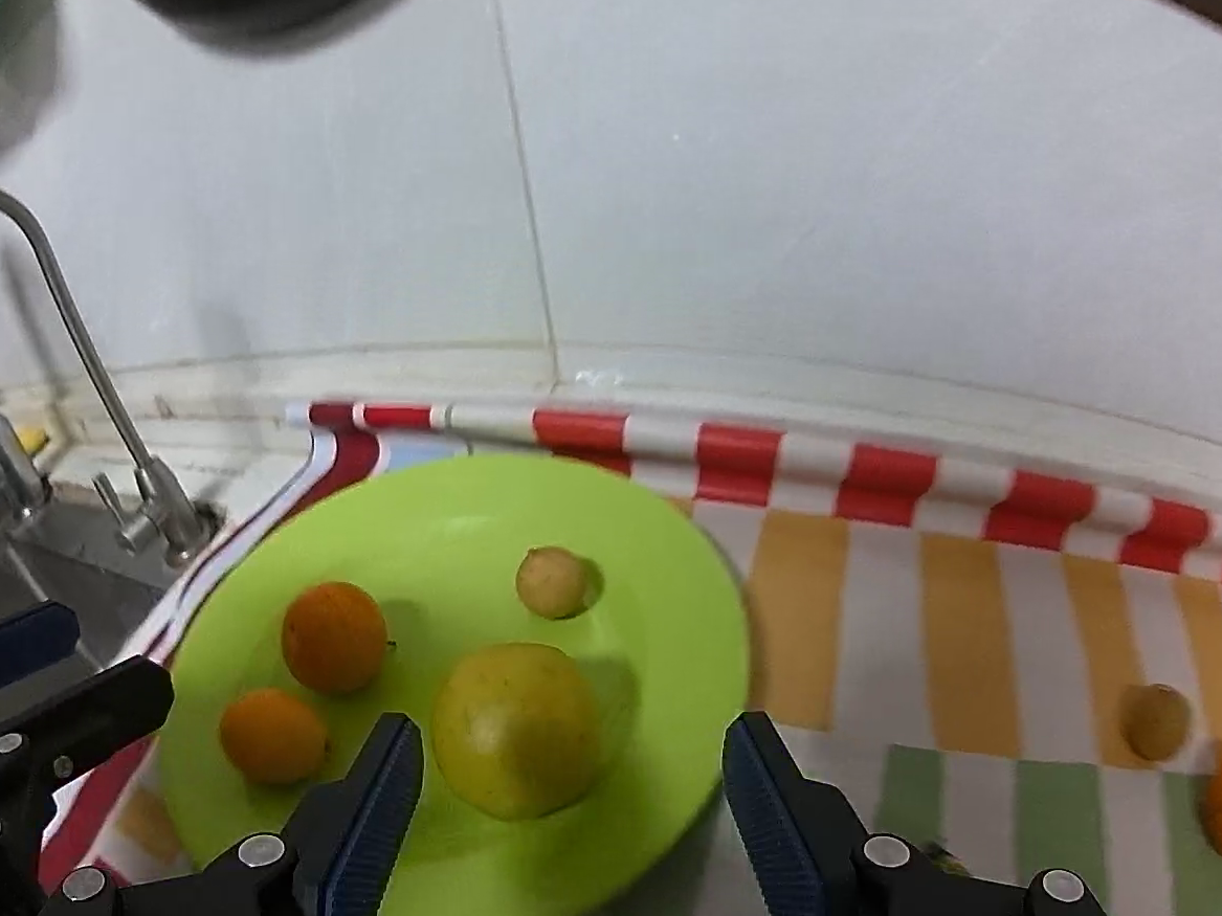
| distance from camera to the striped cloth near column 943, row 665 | 205 millimeters. |
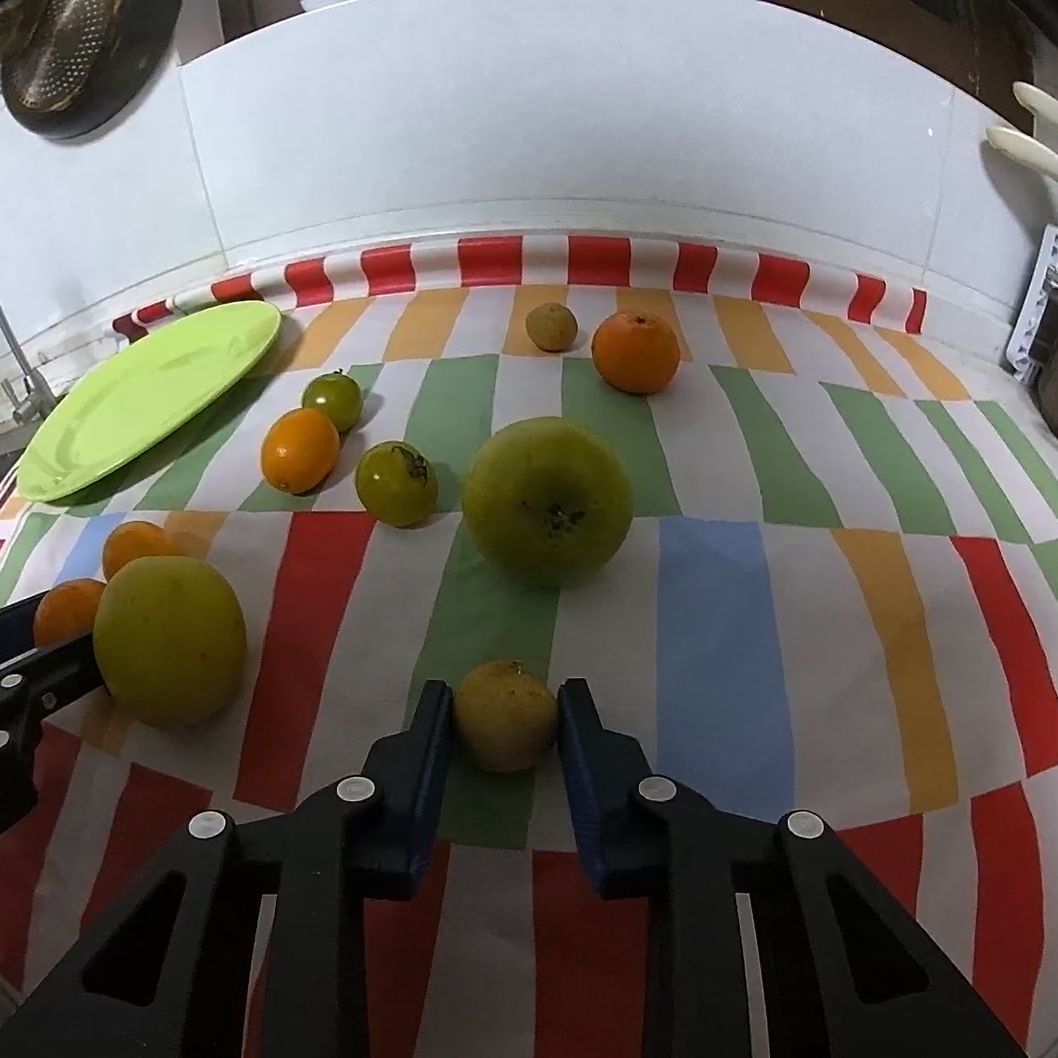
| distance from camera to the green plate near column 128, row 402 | 270 millimeters. |
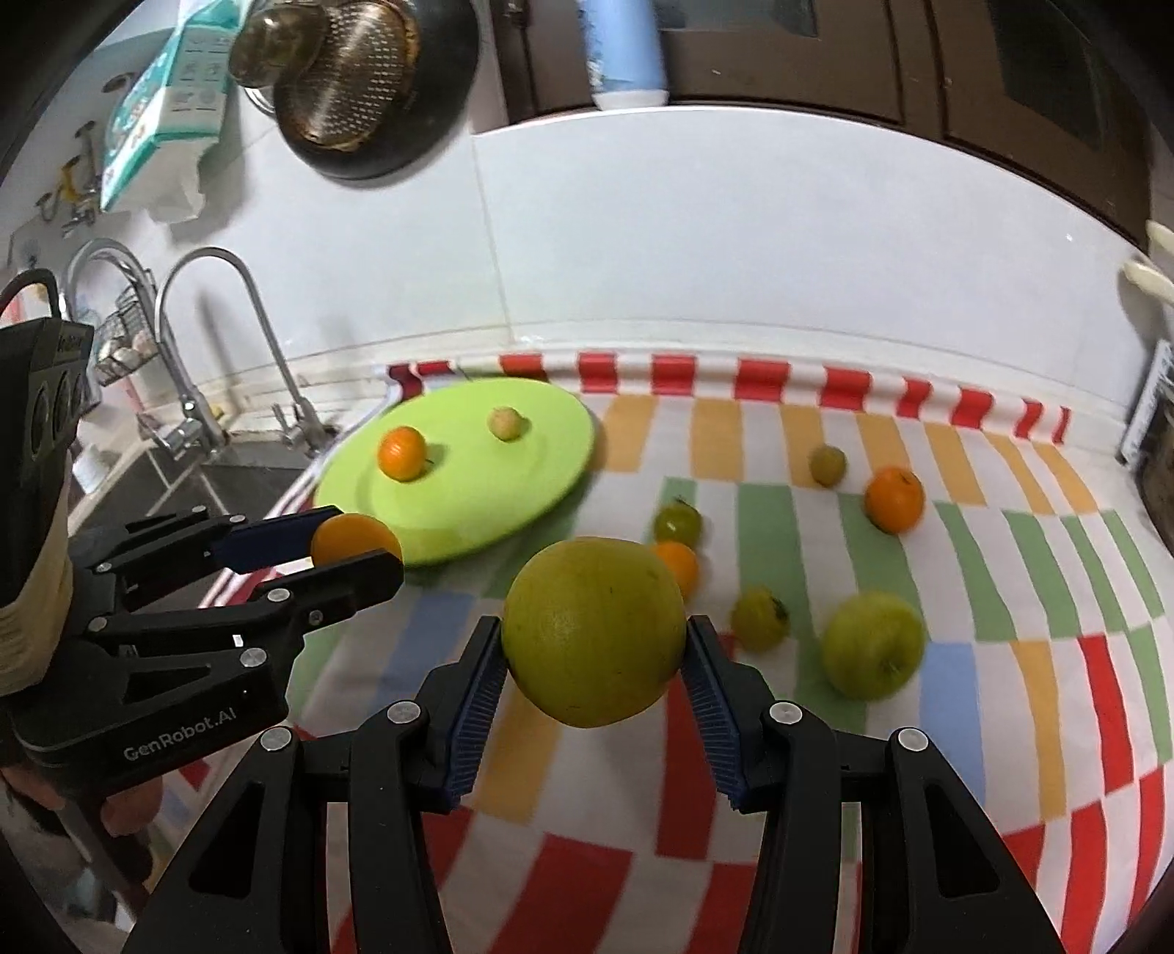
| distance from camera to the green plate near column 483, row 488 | 308 millimeters. |
